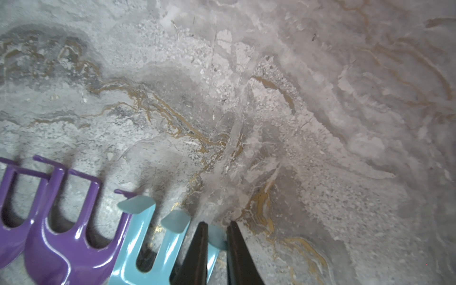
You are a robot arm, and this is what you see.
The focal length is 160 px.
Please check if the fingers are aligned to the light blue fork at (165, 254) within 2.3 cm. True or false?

False

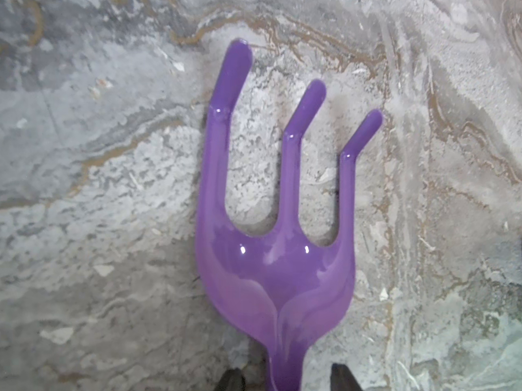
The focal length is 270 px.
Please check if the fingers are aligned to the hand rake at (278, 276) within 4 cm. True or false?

True

